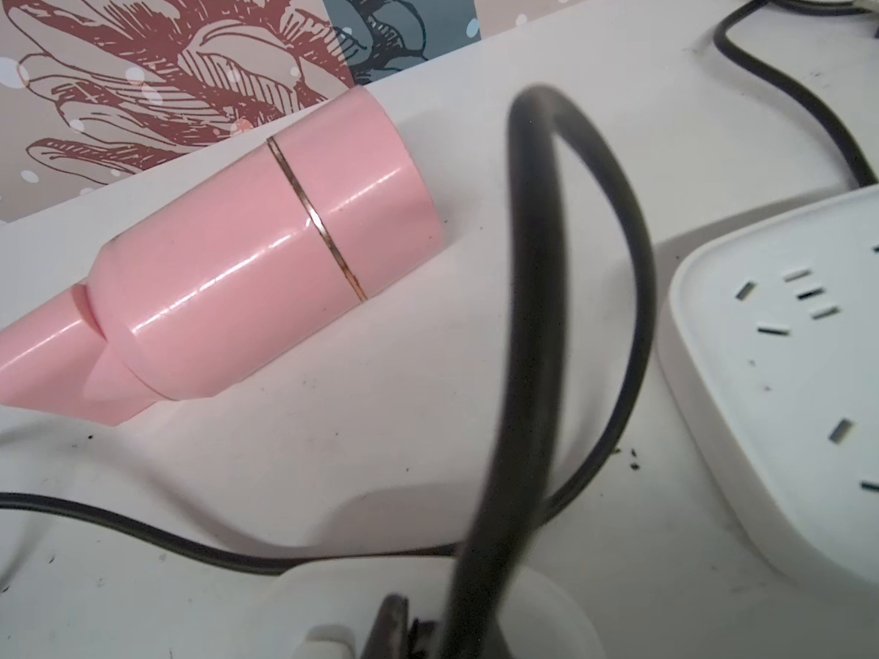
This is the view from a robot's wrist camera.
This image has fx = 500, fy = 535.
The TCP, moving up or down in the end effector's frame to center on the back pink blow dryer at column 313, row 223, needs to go 45 mm up.
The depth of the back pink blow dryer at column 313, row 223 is 166 mm.
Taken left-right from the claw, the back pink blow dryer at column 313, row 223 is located 42 mm to the left.
